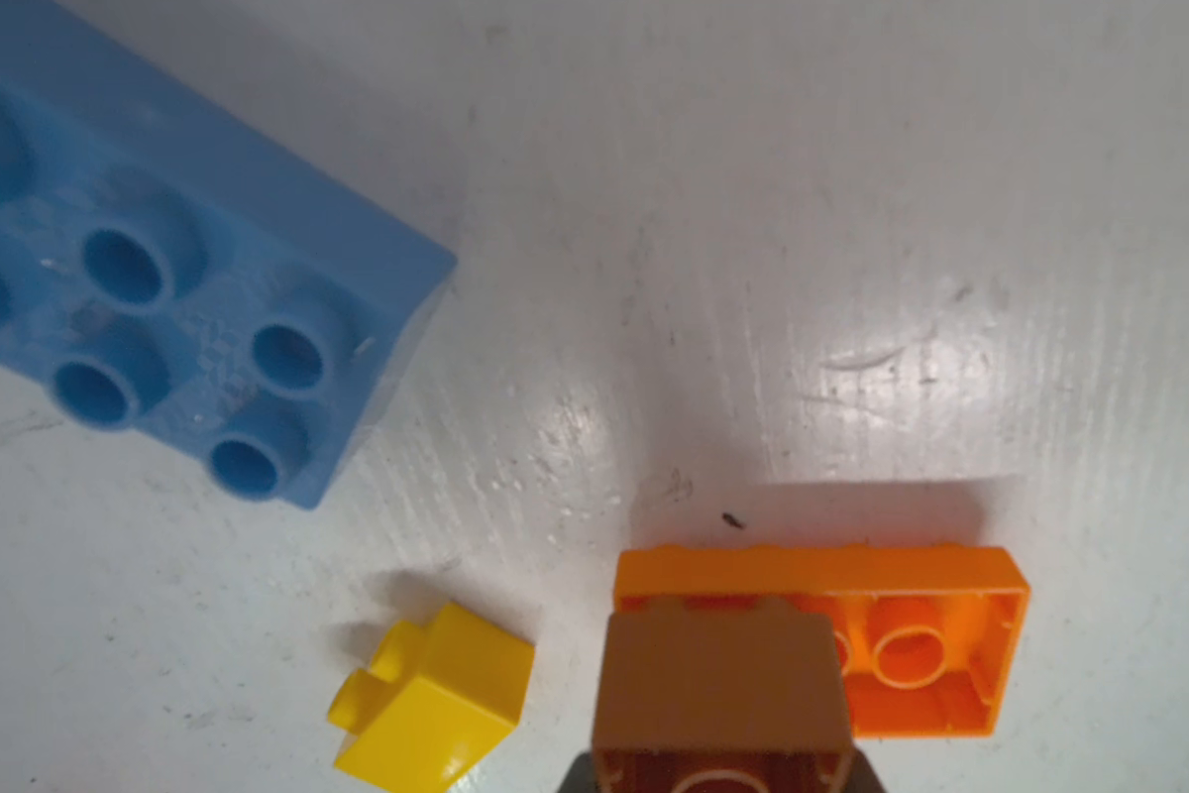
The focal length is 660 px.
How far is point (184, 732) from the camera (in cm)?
13.6
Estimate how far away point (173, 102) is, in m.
0.07
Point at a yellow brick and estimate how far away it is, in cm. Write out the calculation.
Location: (425, 710)
Edges: (384, 788), (477, 616)
Span in the image = sqrt((477 - 384)^2 + (788 - 616)^2) = 196 px
Actual span: about 3.4 cm
Depth = focal length * actual span / span in the image = 660 * 3.4 / 196 = 11.4 cm
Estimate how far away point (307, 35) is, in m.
0.07
